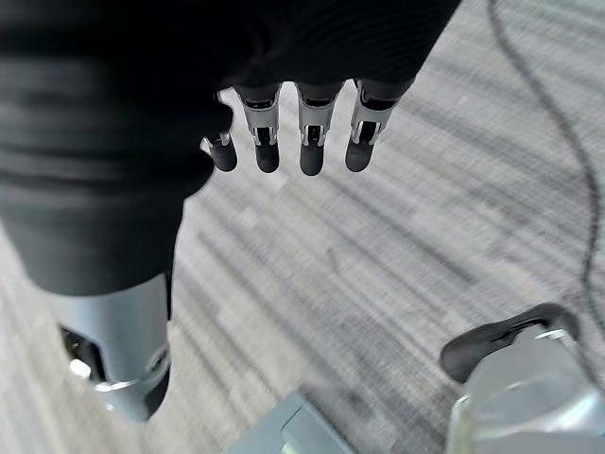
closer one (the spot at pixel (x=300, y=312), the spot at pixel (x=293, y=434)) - the spot at pixel (x=293, y=434)
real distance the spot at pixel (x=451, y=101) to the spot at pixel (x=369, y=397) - 52.7 cm
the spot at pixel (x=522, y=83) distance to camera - 47.8 cm
